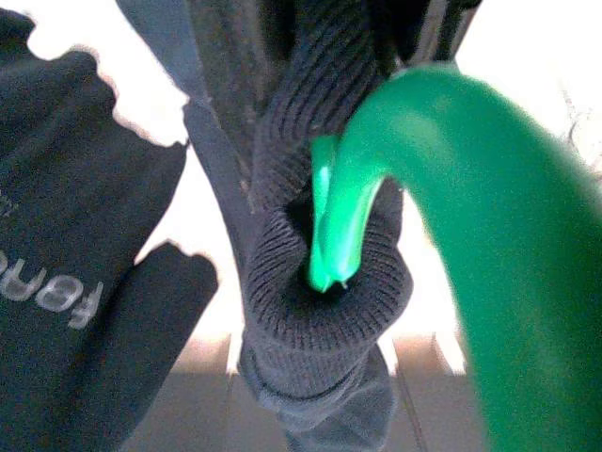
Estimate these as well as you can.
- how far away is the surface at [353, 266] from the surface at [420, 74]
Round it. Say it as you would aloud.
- four centimetres
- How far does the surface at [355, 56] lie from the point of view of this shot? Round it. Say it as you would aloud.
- six centimetres
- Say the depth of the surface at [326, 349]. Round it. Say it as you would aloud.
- eight centimetres
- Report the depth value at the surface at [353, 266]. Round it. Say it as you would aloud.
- eight centimetres
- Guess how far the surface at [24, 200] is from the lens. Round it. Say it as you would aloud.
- thirty-six centimetres
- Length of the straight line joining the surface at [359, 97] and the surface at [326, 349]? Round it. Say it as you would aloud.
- five centimetres
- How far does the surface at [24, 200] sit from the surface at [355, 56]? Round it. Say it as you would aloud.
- forty-one centimetres
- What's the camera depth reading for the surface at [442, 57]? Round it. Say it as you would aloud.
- seven centimetres
